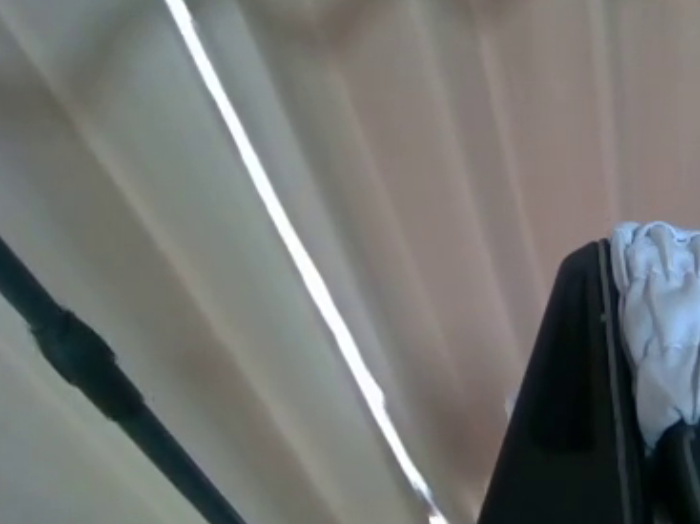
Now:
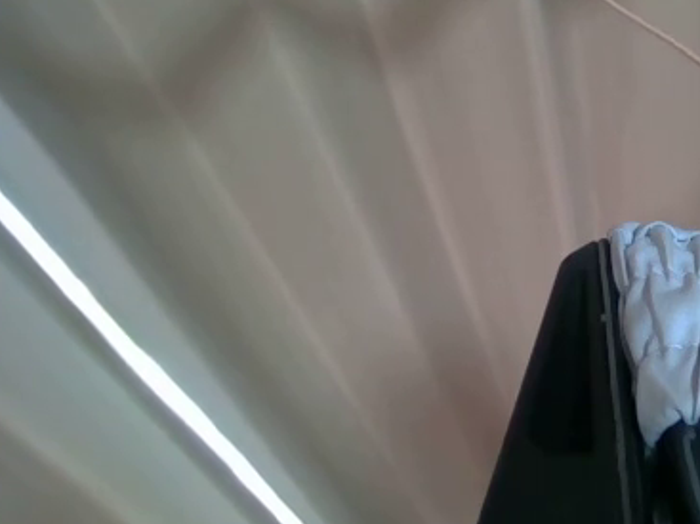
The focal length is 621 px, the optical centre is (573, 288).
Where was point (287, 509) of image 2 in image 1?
[371, 378]
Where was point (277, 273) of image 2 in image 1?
[384, 182]
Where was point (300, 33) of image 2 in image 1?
out of view
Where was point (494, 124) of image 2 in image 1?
[557, 76]
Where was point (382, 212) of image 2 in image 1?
[468, 137]
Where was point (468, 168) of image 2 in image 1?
[533, 112]
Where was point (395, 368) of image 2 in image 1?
[463, 272]
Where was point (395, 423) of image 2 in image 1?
[457, 324]
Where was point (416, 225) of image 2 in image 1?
[491, 154]
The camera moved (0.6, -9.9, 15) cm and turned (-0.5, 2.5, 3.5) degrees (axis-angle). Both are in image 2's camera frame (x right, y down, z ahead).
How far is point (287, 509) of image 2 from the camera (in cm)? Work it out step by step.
Match in image 1: (371, 378)
Lens distortion: small
Corrected for the turn = (371, 378) rotated by (0.5, -2.5, -3.5) degrees = (347, 387)
Parallax in y = 387 - 509 = -122 px
Pixels from centre = 387 - 288 = 99 px
Depth = (focal length · move down - pixels from centre · move ahead) / parallax = (621 · (-9.9) - 99 · 15) / (-122) = (-6147.9 - 1485) / (-122) = -7632.9 / (-122) = 62.6 cm
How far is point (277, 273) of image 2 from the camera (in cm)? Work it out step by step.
Match in image 1: (384, 182)
Lens distortion: small
Corrected for the turn = (384, 182) rotated by (0.5, -2.5, -3.5) degrees = (347, 188)
Parallax in y = 188 - 273 = -85 px
Pixels from centre = 188 - 288 = -100 px
Depth = (focal length · move down - pixels from centre · move ahead) / parallax = (621 · (-9.9) - (-100) · 15) / (-85) = (-6147.9 - (-1500)) / (-85) = -4647.9 / (-85) = 54.7 cm
